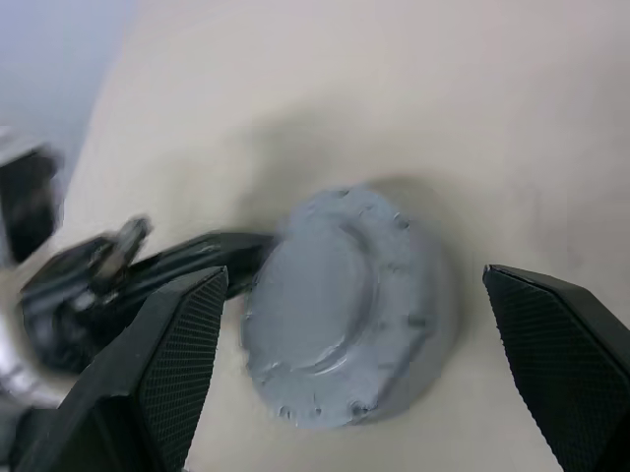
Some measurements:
Where along the depth axis is pixel (x=329, y=201), counting from the camera? (in cm) Number only.
15.3
which one is more distant pixel (x=178, y=321) or pixel (x=524, y=200)
pixel (x=524, y=200)
does pixel (x=374, y=194) sit further than 9.9 cm away from the lens
Answer yes or no.
Yes.
Between pixel (x=208, y=313) and pixel (x=317, y=213), how much farther out is the latter? (in cm) Number only.
6.4
